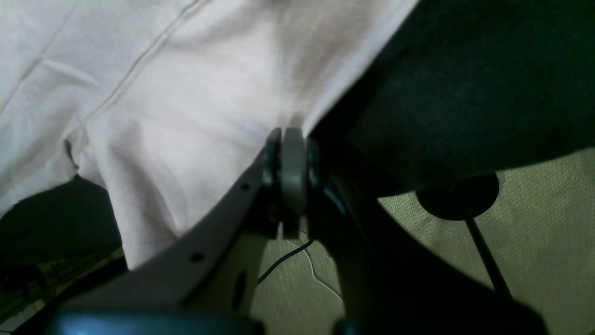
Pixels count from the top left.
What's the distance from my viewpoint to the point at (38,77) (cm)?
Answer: Depth: 17.9 centimeters.
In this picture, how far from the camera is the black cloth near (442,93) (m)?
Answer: Estimated at 0.094 meters.
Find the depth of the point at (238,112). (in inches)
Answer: Roughly 4.6 inches.
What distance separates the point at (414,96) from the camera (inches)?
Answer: Roughly 3.9 inches.
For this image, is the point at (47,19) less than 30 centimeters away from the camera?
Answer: Yes.
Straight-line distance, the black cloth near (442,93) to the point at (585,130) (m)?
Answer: ~0.045 meters
